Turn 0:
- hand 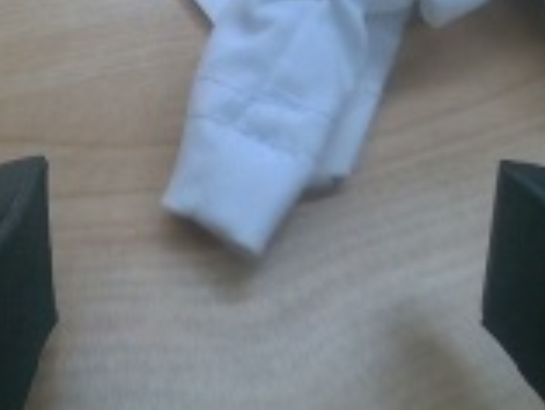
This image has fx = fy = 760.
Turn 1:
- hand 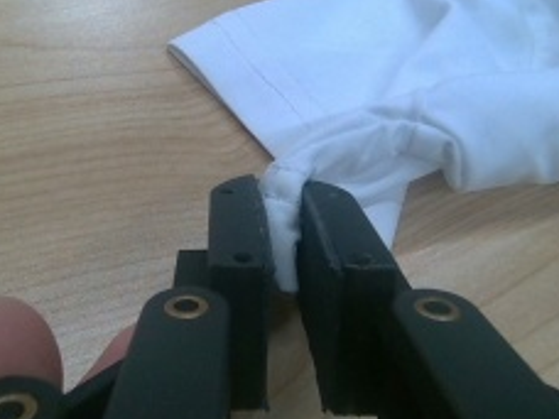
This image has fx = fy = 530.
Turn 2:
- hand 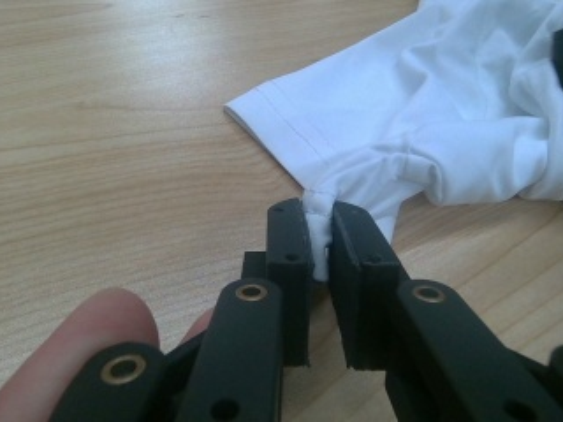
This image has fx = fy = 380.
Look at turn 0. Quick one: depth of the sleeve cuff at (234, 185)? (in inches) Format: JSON {"estimate_in": 4.0}
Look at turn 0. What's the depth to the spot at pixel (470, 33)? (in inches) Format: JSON {"estimate_in": 5.7}
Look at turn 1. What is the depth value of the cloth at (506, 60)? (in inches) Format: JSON {"estimate_in": 6.1}
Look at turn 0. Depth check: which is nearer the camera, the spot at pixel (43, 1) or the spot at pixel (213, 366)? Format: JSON {"estimate": "spot at pixel (213, 366)"}
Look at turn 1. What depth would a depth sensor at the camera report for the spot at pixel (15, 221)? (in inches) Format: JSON {"estimate_in": 4.2}
